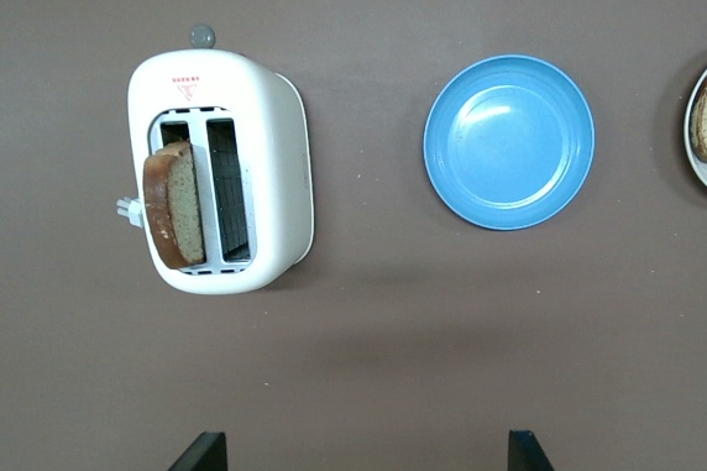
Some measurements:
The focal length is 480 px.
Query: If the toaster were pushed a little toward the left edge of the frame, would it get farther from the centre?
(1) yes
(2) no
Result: 1
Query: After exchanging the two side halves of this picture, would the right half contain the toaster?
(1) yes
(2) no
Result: 1
